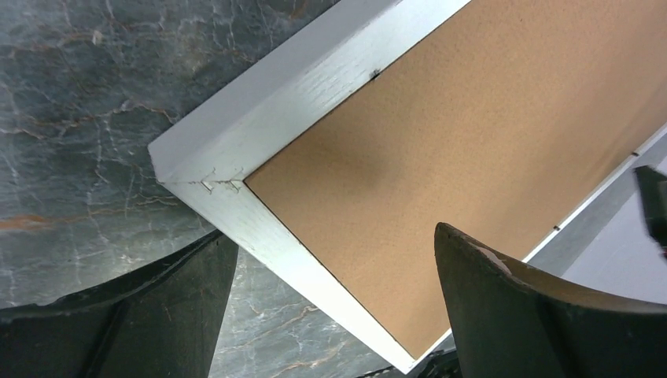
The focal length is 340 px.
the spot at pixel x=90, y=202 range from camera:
0.116 meters
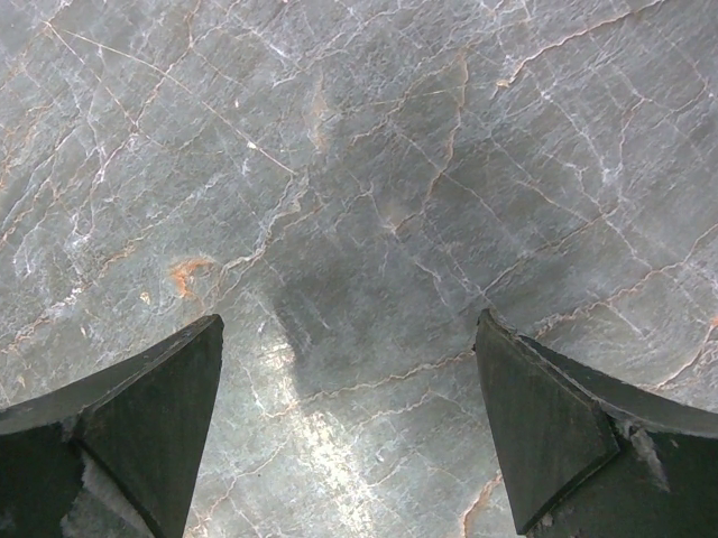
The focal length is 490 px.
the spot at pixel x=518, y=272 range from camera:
0.156 meters
